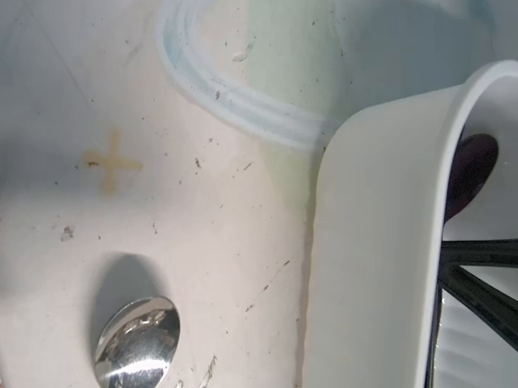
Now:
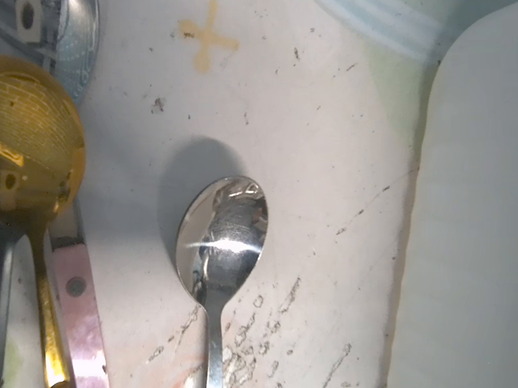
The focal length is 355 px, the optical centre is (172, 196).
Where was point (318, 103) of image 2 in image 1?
[220, 202]
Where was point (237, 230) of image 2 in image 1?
[147, 350]
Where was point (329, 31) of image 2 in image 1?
[226, 138]
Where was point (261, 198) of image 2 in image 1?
[168, 315]
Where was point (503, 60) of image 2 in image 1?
[366, 167]
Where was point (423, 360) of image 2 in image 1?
out of view
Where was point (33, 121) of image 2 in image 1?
out of view
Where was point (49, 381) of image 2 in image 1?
out of view
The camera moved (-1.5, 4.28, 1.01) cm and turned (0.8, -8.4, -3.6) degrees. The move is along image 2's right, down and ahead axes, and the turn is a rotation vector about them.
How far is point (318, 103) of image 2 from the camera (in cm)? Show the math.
Match in image 1: (220, 202)
Lens distortion: small, but non-square pixels can throw off triangulation
Depth ≈ 14.6 cm
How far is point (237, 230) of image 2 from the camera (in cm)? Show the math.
Match in image 1: (147, 350)
Lens distortion: small, but non-square pixels can throw off triangulation
Depth ≈ 11.8 cm
